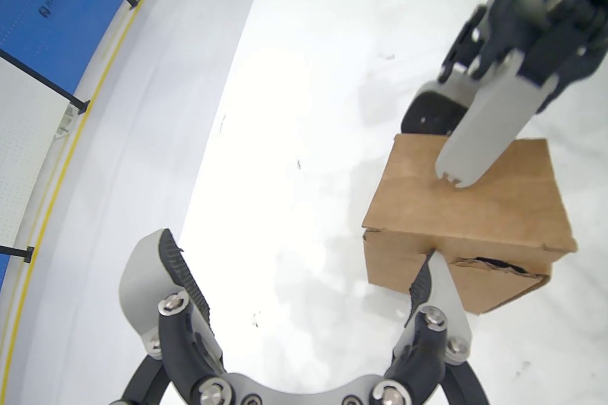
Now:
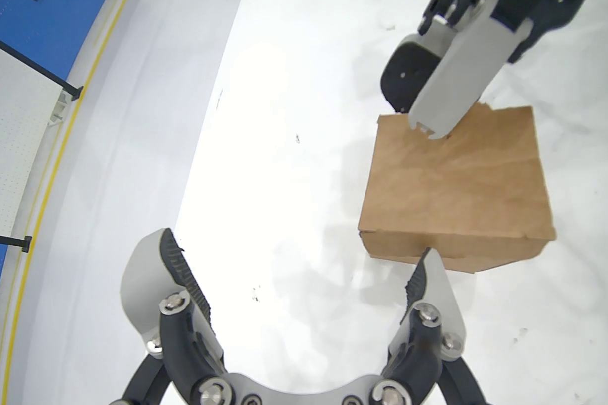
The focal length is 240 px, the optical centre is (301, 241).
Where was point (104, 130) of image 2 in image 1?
[109, 144]
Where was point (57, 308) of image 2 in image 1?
[57, 320]
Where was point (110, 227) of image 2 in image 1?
[112, 239]
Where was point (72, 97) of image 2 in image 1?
[79, 111]
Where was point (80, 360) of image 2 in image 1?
[78, 374]
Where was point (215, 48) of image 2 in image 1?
[219, 66]
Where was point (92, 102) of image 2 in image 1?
[98, 115]
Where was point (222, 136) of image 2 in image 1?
[225, 160]
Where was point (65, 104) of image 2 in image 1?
[72, 118]
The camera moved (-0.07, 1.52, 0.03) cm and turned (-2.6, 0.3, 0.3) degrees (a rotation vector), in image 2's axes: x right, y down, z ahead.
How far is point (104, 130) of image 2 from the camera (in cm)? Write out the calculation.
Same point in image 1: (109, 144)
Lens distortion: too large to triangulate
Depth ≈ 168.1 cm
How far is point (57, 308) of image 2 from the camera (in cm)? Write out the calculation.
Same point in image 1: (57, 320)
Lens distortion: too large to triangulate
Depth ≈ 148.0 cm
